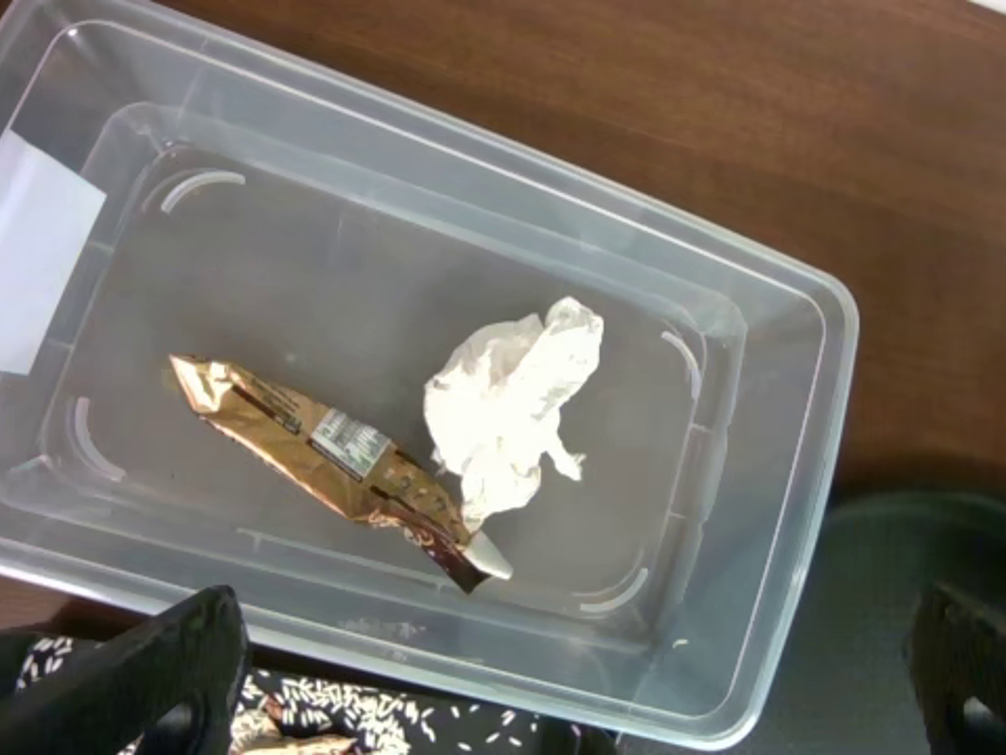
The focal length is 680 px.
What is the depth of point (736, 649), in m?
0.265
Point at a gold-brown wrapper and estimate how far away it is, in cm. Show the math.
Position in the image: (332, 451)
Opposite edges: (191, 356), (466, 548)
Span in the image = √((466 - 191)² + (548 - 356)²) = 335 px
Actual span ≈ 14.0 cm
Distance = focal length · actual span / span in the image = 680 · 14.0 / 335 = 28.4 cm
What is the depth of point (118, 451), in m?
0.301
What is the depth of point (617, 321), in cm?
35.7
